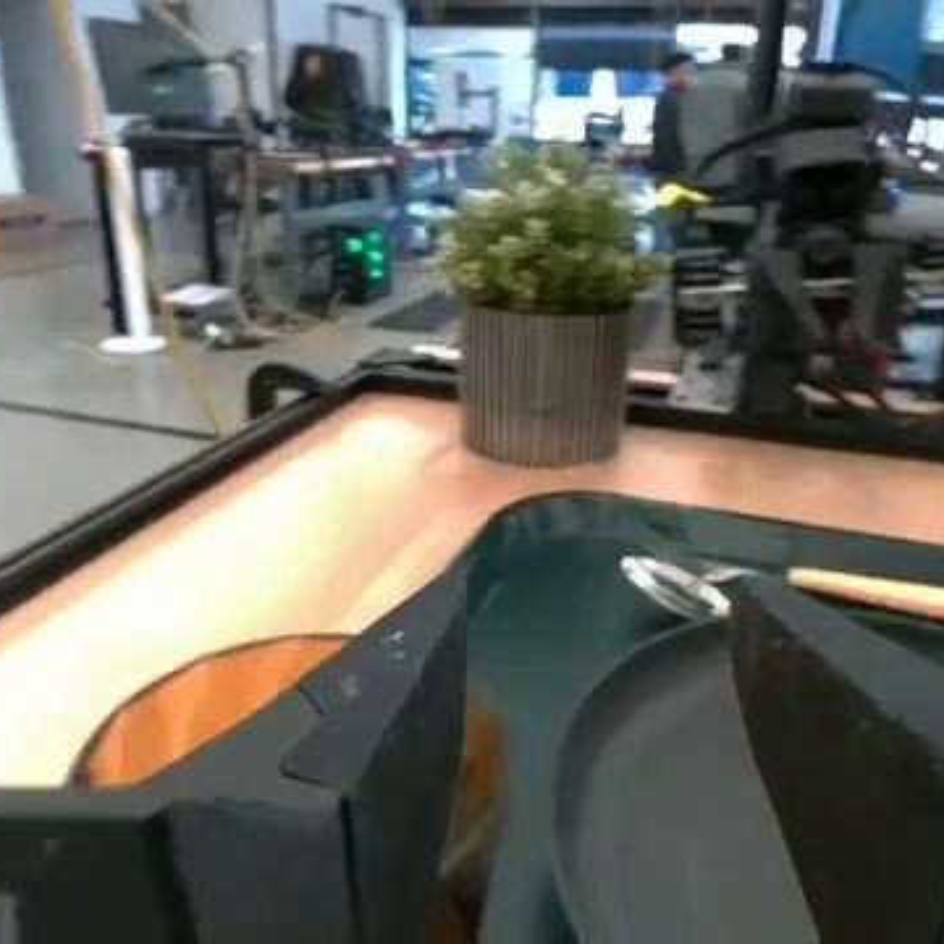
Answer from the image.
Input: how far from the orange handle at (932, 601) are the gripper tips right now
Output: 0.42 m
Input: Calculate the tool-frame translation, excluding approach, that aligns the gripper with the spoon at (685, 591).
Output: right by 0.08 m and down by 0.16 m
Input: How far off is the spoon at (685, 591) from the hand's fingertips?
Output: 0.37 m
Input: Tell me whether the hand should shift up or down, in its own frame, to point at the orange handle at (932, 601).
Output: down
